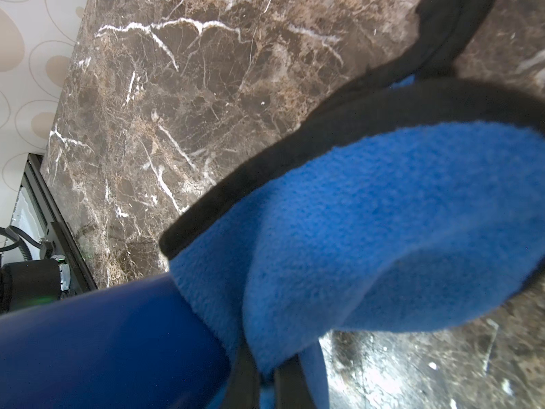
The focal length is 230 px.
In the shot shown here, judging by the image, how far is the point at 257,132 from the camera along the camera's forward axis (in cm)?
19.4

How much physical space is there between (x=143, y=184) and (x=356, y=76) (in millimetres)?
248

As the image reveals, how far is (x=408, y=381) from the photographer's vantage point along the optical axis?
0.440ft

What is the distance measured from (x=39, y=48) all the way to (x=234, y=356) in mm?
626

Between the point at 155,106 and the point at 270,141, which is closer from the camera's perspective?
the point at 270,141

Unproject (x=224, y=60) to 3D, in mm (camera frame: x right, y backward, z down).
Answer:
(-46, -217, -128)

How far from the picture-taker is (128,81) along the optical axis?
29.8 cm

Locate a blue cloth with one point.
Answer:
(401, 219)

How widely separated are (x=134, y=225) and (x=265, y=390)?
10.44 inches

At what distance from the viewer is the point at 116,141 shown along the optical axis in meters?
0.306

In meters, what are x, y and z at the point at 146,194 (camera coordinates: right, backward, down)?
(-0.148, -0.266, -0.011)

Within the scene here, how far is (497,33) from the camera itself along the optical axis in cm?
12.3

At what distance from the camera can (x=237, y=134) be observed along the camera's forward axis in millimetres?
204

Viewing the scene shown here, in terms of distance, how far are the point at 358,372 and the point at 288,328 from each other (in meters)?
0.113

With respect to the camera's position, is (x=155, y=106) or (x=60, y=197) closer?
(x=155, y=106)

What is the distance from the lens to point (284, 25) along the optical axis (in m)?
0.186

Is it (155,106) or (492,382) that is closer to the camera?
(492,382)

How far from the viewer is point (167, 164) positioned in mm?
250
